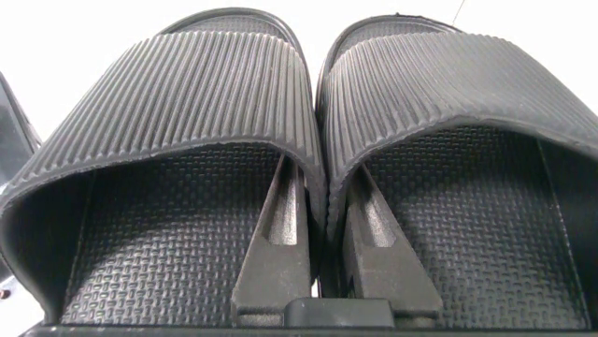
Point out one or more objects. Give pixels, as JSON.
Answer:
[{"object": "black slippers", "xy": [187, 122]}]

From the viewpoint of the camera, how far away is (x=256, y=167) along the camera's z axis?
11.3cm

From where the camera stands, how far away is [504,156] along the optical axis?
0.372 ft
